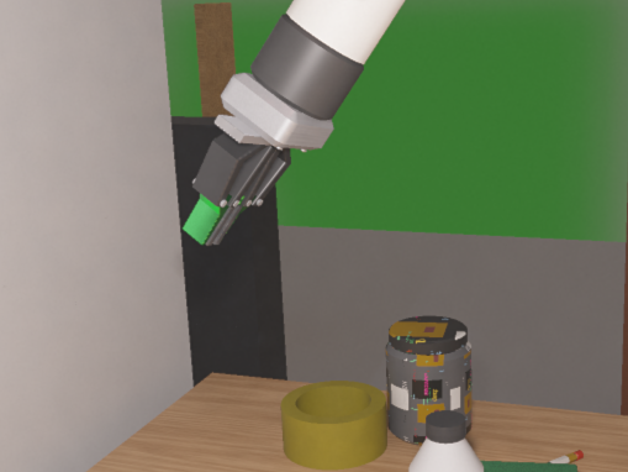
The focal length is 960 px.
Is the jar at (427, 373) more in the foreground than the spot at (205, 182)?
no
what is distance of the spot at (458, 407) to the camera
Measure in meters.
0.950
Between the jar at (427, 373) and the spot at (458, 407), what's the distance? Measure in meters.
0.051
